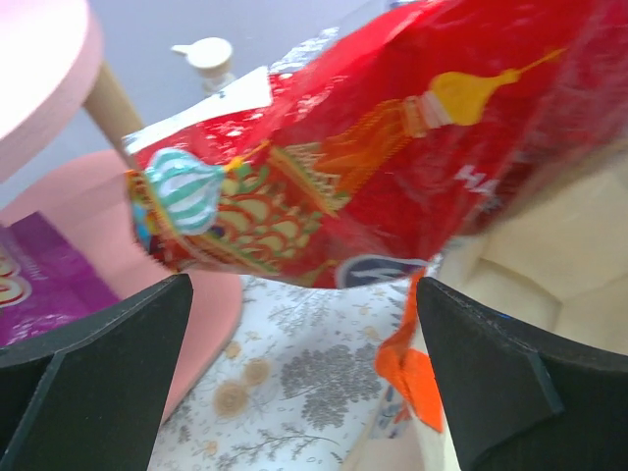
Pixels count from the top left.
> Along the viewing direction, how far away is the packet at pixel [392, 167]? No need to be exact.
~11 centimeters
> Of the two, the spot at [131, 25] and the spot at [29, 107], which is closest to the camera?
the spot at [29, 107]
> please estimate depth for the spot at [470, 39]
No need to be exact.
~9 centimeters
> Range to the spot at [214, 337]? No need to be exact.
~45 centimeters
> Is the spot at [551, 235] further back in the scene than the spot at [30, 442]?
yes
